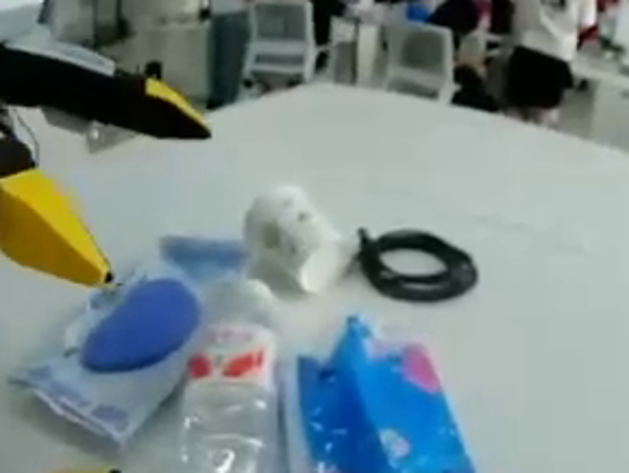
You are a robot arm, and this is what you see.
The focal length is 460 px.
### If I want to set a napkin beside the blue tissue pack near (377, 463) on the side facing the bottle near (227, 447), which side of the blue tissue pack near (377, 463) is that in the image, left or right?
left

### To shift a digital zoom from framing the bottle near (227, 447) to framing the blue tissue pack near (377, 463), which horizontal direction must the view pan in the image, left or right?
right

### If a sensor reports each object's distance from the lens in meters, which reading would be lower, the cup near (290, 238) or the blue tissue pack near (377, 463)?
the blue tissue pack

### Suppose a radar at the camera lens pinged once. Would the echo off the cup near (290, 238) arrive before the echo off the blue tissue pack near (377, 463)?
no

